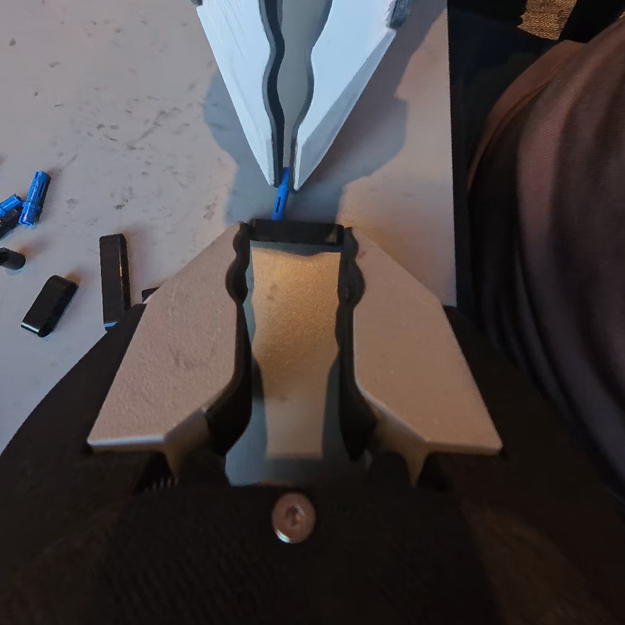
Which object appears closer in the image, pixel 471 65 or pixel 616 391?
pixel 616 391

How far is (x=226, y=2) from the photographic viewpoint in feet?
0.32

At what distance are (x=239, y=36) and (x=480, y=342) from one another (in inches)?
4.46

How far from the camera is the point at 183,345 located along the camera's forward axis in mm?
82

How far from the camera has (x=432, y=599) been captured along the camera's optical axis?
0.05 m

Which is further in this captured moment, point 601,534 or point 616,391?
point 616,391

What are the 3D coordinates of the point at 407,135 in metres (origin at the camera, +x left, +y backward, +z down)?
(-0.043, -0.160, -0.083)

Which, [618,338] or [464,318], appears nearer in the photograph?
[464,318]

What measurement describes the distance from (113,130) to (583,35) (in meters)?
0.48

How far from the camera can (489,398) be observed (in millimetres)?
75

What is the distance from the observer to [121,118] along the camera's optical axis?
0.496 ft

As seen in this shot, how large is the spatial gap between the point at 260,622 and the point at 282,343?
0.10m

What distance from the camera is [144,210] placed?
14.8cm

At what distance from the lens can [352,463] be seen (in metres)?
0.14

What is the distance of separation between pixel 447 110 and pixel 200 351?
15.9 centimetres

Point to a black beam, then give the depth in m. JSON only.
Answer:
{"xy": [293, 231], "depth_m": 0.144}

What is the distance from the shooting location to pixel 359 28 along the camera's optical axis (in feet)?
0.32

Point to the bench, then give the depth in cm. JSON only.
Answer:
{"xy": [53, 68], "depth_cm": 15.1}

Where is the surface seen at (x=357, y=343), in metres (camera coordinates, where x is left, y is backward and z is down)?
(-0.010, -0.084, 0.006)
